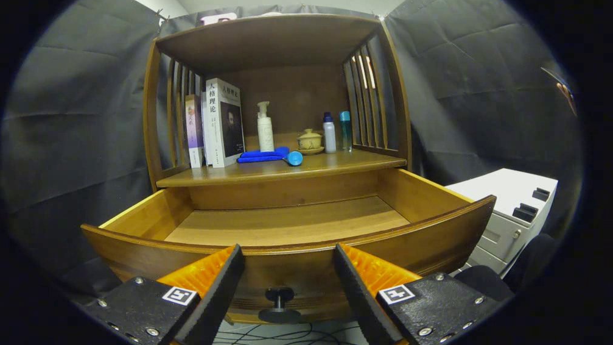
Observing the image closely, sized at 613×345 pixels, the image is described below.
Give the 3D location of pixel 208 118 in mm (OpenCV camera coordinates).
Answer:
(-252, -160, 455)

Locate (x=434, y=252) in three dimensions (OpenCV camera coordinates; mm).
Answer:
(136, 96, 160)

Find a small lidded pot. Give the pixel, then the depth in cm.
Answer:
[310, 141], 57.4 cm

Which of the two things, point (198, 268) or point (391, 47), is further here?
point (391, 47)

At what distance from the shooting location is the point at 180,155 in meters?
0.462

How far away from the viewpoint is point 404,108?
344 millimetres

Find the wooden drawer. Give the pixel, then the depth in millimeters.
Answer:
(294, 222), 387 millimeters

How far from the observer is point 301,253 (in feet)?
0.467

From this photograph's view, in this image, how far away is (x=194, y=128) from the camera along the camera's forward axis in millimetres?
481

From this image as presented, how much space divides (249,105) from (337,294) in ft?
2.227

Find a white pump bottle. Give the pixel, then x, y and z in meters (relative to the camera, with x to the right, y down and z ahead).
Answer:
[264, 127], at (-0.124, -0.156, 0.573)

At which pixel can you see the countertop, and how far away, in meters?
(355,163), 0.400 meters

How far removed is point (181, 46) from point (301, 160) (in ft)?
1.470

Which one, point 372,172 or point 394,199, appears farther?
point 372,172

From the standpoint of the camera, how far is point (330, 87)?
2.190 feet

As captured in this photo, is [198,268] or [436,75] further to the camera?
[436,75]

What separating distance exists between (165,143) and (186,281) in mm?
1022

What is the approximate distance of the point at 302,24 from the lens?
330mm

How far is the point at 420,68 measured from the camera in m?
0.939

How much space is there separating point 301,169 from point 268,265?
25.1 centimetres

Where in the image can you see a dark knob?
(280, 298)

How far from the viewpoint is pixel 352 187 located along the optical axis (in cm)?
47.4
